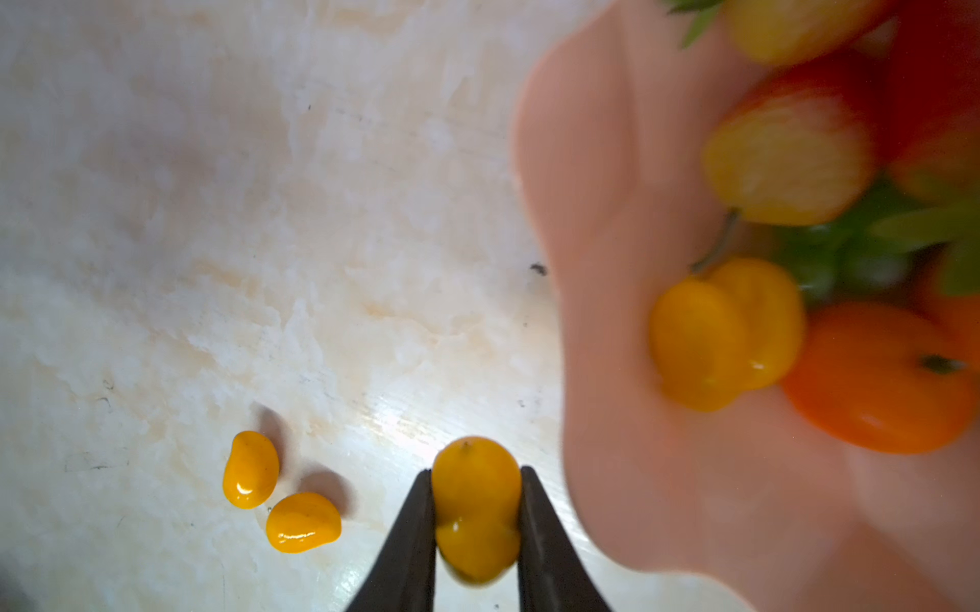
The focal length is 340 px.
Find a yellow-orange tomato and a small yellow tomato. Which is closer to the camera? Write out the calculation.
Yellow-orange tomato: pixel (249, 470), depth: about 18.1 cm
Small yellow tomato: pixel (760, 285), depth: about 10.6 cm
Comparison: 10.6 < 18.1
Closer to the camera: small yellow tomato
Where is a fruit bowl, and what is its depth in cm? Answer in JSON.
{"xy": [822, 524], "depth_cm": 10.7}
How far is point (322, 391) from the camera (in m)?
0.188
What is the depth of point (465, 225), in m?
0.162
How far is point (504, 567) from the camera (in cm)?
7.9
